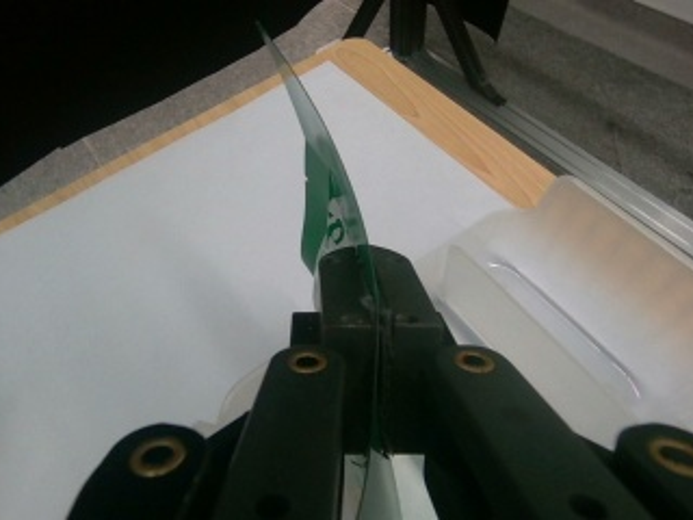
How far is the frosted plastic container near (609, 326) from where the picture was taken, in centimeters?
29 cm
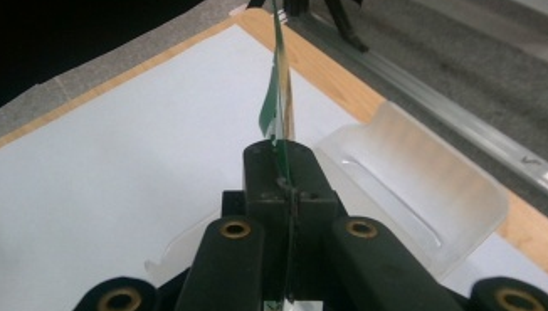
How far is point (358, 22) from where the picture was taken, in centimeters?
153 cm
